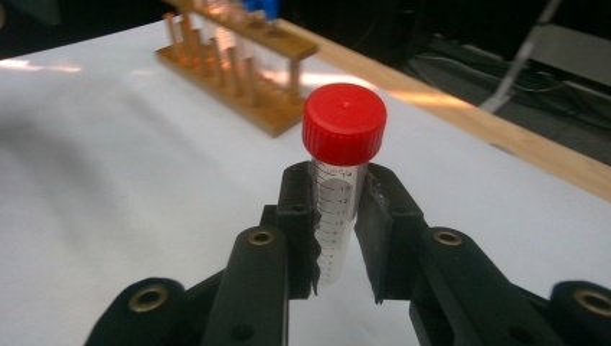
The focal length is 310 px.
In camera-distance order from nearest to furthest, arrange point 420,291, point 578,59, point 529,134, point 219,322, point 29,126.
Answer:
point 219,322, point 420,291, point 29,126, point 529,134, point 578,59

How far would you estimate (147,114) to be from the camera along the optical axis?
359mm

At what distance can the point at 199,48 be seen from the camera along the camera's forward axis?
36.6 centimetres

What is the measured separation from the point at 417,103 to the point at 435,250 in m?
0.41

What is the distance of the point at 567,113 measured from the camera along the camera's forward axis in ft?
5.00

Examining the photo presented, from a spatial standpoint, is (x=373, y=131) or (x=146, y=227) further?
(x=146, y=227)

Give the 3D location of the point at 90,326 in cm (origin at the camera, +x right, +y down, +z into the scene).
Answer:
(-14.0, 10.1, 20.3)

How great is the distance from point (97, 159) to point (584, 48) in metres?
1.69

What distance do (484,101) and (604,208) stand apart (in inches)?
58.19

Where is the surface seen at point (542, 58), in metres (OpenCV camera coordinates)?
(1.041, -0.500, 1.361)

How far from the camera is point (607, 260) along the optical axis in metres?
0.26

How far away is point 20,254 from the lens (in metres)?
0.23

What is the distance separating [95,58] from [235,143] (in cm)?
27.6

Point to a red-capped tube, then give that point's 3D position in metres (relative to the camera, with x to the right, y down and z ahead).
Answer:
[339,195], at (0.009, 0.006, 0.082)

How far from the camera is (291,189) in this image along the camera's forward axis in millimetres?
84

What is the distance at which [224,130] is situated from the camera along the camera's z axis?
1.137 ft

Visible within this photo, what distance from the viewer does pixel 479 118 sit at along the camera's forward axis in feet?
1.39
